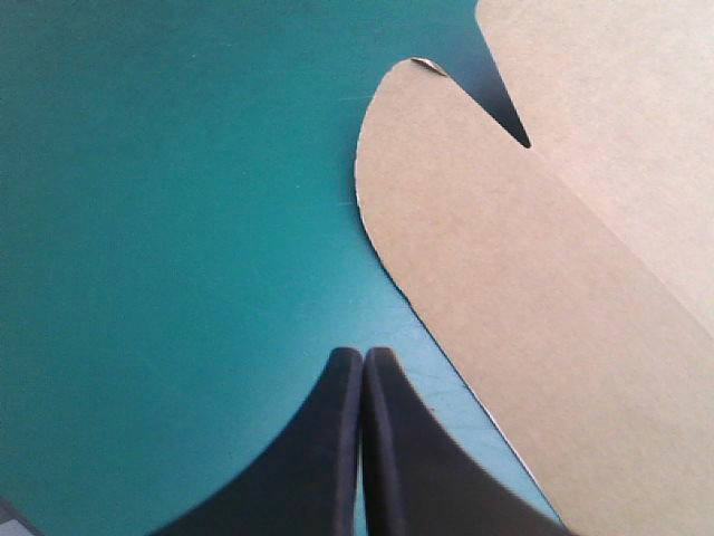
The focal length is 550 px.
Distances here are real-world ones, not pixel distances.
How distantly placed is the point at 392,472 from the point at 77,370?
0.256m

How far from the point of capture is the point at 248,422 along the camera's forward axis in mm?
266

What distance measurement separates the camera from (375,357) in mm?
112

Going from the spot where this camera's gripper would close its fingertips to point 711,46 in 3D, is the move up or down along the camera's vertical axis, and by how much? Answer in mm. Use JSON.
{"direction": "up", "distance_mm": 158}

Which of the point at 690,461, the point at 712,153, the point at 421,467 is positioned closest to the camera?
the point at 421,467

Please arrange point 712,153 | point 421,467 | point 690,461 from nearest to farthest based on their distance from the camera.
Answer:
point 421,467 < point 690,461 < point 712,153

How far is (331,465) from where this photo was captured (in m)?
0.075

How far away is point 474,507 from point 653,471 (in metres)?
0.232

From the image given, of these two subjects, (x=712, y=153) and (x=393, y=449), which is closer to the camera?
(x=393, y=449)

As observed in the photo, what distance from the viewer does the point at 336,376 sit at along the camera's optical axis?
102 mm

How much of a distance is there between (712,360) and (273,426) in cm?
21.5

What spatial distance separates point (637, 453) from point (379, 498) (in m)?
0.232

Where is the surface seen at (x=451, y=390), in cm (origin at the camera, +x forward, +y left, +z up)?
(26.9, -4.6, -7.2)

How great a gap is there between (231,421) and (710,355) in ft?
0.771

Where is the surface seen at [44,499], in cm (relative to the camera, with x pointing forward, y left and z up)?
(25.6, 14.4, -11.9)

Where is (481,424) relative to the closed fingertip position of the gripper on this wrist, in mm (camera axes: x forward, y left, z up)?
(139, -58, -54)

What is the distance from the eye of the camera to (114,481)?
258 millimetres

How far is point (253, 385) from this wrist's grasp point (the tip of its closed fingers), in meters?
0.164

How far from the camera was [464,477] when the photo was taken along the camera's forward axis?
0.238ft

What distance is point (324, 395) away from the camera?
9.5 cm

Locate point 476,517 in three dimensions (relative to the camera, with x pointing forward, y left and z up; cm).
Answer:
(6.3, -1.4, -3.1)

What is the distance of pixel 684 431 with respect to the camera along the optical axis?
0.257 m

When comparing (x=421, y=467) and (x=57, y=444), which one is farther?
(x=57, y=444)

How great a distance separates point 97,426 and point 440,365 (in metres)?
0.169

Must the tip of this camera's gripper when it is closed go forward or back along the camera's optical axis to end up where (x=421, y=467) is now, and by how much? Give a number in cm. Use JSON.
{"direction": "back", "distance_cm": 4.8}

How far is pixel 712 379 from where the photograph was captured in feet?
0.875

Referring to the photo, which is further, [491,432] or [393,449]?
[491,432]
